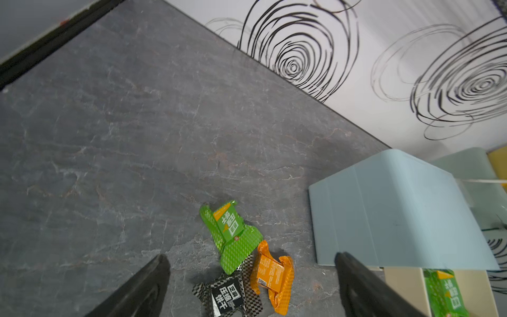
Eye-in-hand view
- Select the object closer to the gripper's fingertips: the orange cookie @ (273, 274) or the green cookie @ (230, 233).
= green cookie
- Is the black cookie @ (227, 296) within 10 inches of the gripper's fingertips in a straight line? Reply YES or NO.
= YES.
